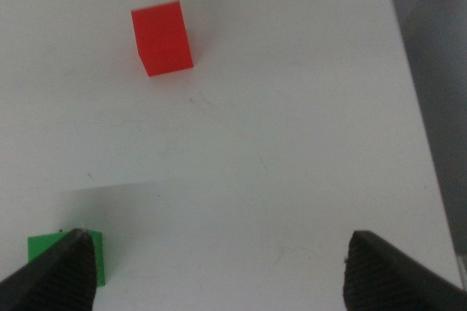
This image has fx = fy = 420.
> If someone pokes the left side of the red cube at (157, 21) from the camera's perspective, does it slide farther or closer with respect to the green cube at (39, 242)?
farther
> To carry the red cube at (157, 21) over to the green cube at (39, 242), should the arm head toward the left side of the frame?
yes
